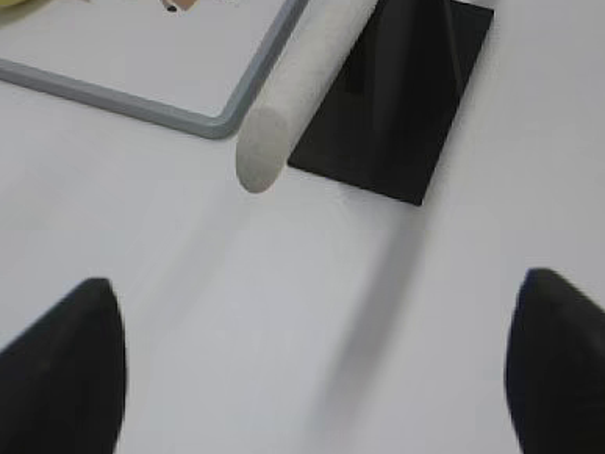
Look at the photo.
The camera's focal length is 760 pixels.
sensor-to-point (204, 406) distance: 358 millimeters
point-to-point distance point (443, 21)–point (180, 338): 210 millimeters
point (510, 24) depth value: 475 millimeters
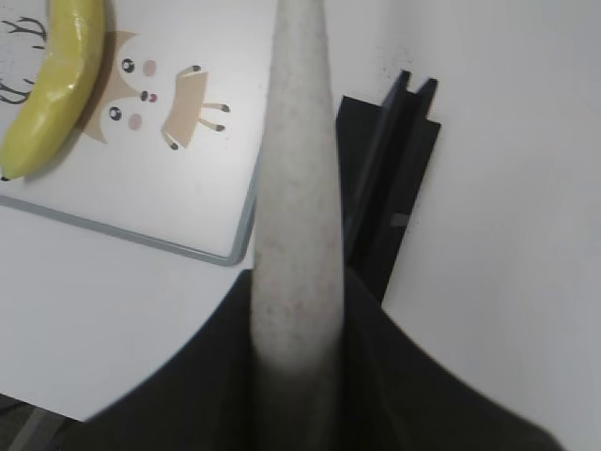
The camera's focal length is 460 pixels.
sensor-to-point (66, 168) distance: 372 millimeters
point-to-point distance point (418, 272)–point (406, 260): 13 millimeters
point (145, 409) depth value: 64 millimeters
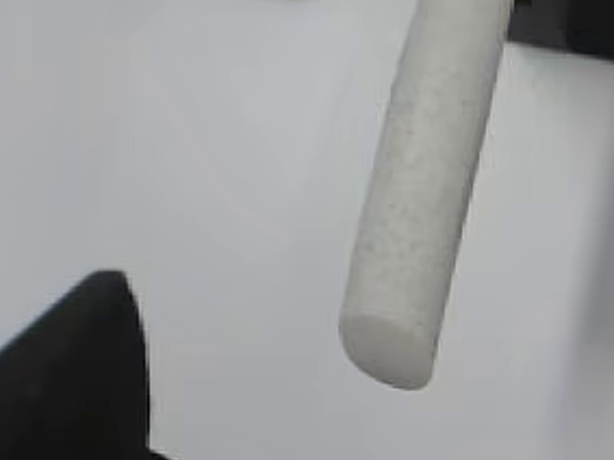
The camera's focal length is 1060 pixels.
sensor-to-point (565, 330) distance: 333 millimeters
point-to-point distance point (285, 215)–point (569, 33): 112 millimeters
point (285, 215) depth value: 360 millimeters
